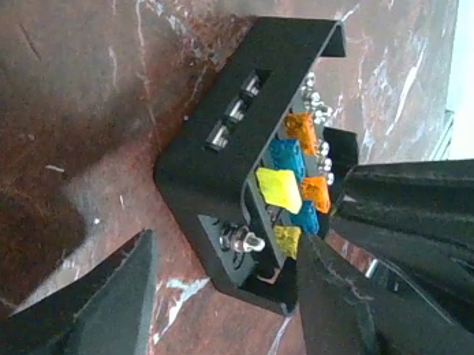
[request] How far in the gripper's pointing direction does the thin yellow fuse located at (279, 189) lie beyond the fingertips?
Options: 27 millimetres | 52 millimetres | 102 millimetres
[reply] 27 millimetres
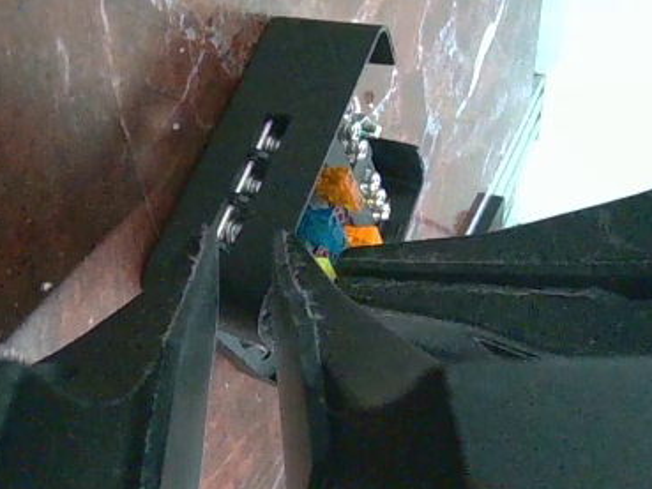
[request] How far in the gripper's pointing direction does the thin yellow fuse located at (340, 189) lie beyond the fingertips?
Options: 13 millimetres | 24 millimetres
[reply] 24 millimetres
